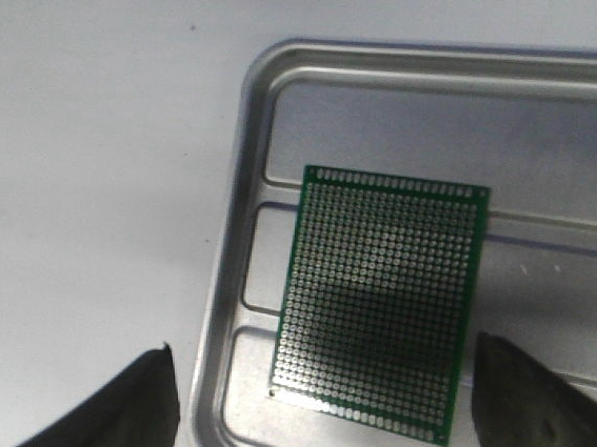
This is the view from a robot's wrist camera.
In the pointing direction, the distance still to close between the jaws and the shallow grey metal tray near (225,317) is 6cm.
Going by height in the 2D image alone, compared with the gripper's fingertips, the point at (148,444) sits lower.
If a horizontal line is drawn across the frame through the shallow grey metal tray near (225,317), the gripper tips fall below it.
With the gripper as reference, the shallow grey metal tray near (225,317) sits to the left.
